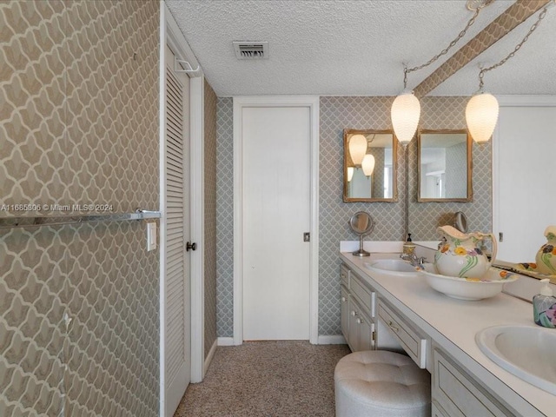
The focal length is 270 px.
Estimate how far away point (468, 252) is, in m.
1.30
